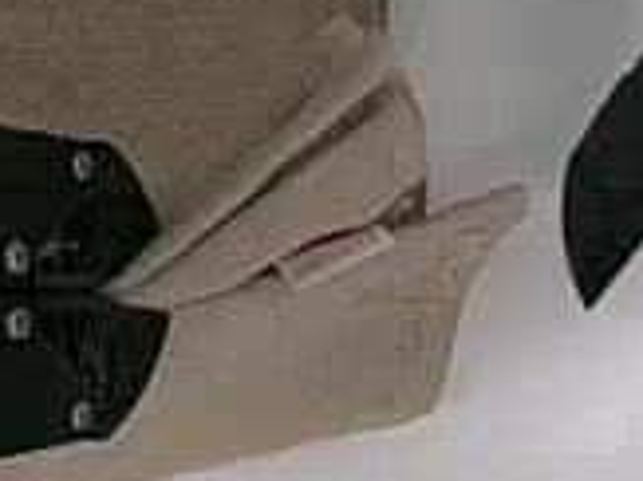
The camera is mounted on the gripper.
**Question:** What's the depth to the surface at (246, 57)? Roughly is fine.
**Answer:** 13 inches

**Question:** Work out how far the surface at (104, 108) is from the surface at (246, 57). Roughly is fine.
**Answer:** 2 inches

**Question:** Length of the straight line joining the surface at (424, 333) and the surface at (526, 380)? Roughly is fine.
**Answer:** 3 inches

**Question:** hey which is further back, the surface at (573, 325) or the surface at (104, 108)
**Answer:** the surface at (573, 325)

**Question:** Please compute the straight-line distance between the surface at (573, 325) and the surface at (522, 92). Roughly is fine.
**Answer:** 5 inches

